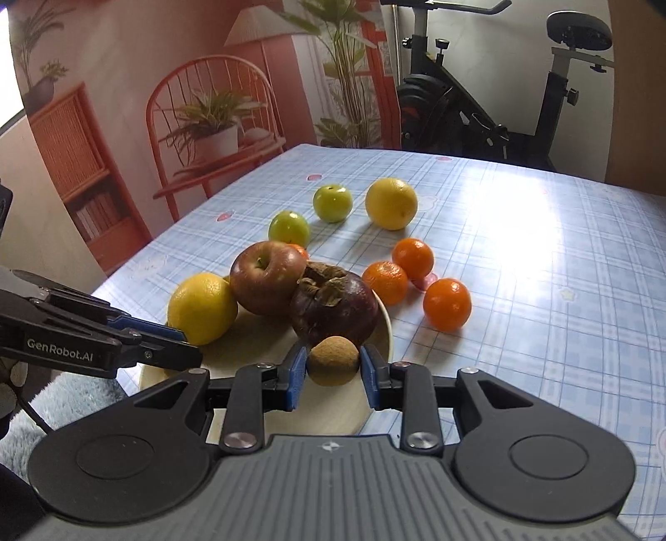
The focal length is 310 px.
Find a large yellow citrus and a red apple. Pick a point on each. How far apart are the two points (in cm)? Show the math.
Large yellow citrus: at (391, 203), depth ≈ 30.6 cm
Red apple: at (267, 271), depth ≈ 22.9 cm
Offset in the image plane ≈ 12.9 cm
Depth offset = 30.6 - 22.9 = 7.7 cm
Straight-line distance = sqrt(offset in the image plane^2 + depth offset^2) = sqrt(12.9^2 + 7.7^2) = 15.0 cm
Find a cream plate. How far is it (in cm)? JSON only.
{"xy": [327, 410], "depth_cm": 18.6}
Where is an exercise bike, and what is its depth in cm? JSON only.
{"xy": [442, 119], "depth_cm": 105.0}
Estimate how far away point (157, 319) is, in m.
0.303
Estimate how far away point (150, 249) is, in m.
0.442
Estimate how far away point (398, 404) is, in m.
0.097
